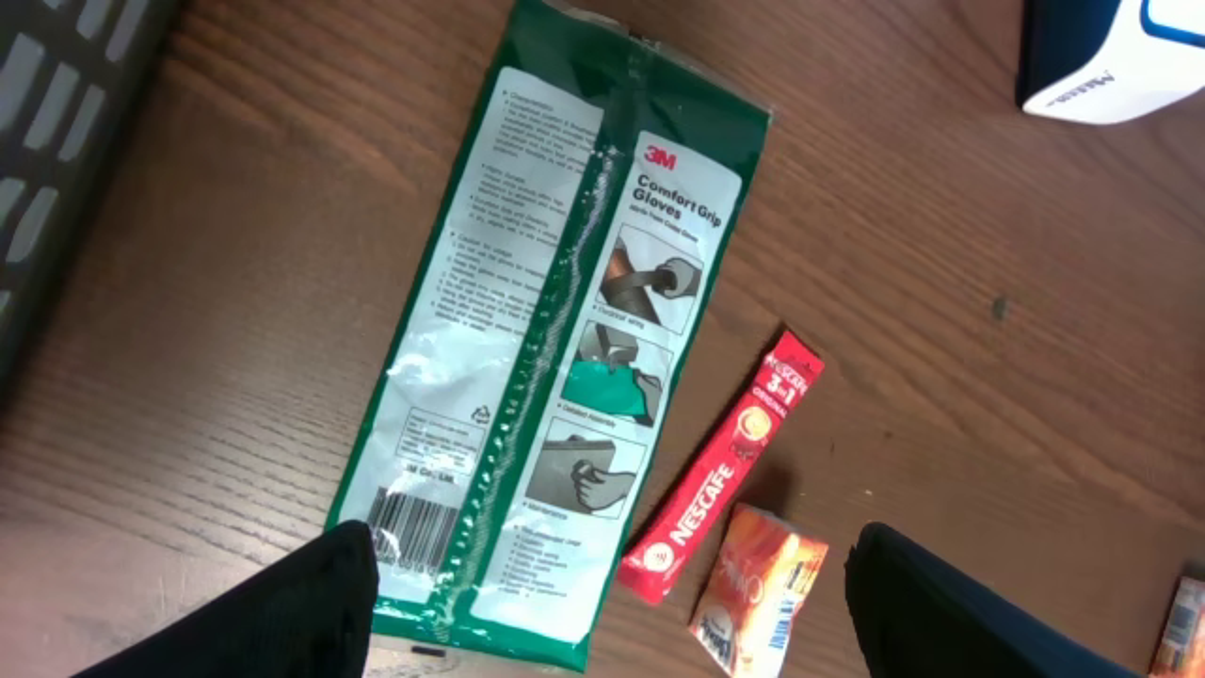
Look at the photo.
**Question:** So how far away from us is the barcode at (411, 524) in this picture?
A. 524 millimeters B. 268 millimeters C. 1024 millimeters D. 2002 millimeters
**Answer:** B. 268 millimeters

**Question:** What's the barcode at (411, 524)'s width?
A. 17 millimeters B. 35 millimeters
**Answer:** B. 35 millimeters

